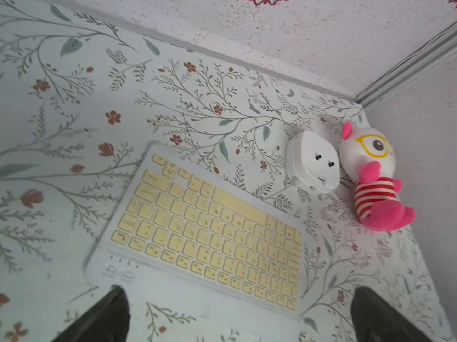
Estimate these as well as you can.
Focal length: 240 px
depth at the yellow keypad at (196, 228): 26.5 cm
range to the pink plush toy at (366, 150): 43.0 cm
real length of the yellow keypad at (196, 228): 22.3 cm
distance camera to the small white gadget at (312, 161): 36.5 cm
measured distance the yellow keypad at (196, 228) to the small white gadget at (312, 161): 19.8 cm
